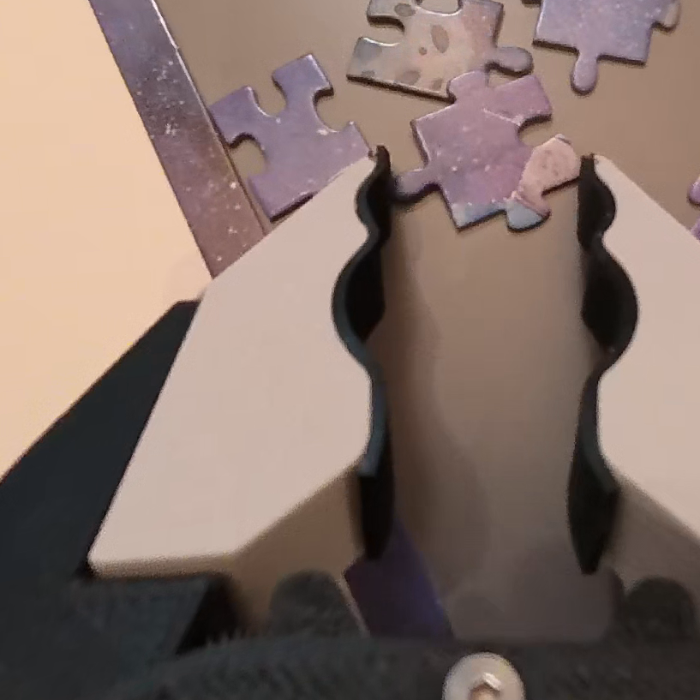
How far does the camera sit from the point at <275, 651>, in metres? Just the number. 0.060
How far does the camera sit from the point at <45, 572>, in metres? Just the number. 0.073
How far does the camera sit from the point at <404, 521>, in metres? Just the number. 0.145
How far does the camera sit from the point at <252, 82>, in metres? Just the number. 0.160
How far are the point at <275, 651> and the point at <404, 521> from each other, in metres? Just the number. 0.088
